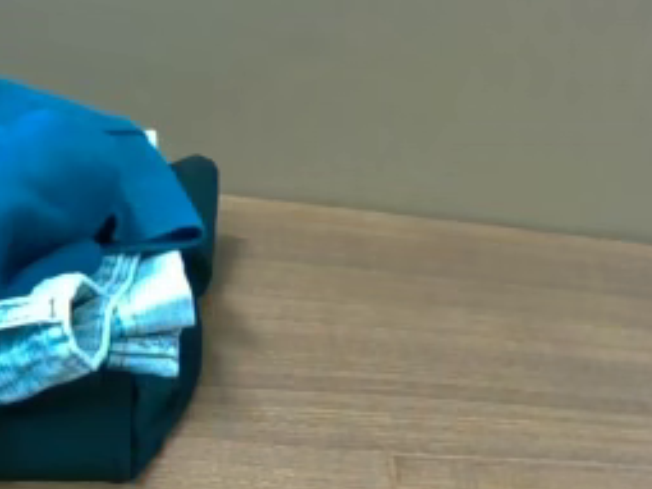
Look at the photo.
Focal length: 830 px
which one is more distant the surface at (599, 8) or the surface at (121, 285)
Format: JSON Answer: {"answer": "surface at (599, 8)"}
Looking at this photo, is the surface at (635, 57) or the surface at (333, 387) farther from where the picture was taken? Format: JSON Answer: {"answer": "surface at (635, 57)"}
Depth of the surface at (216, 75) from the viewer in cm? Format: JSON Answer: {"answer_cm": 57.9}
What depth would a depth sensor at the camera report for the surface at (308, 239) in cm? Format: JSON Answer: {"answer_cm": 57.0}
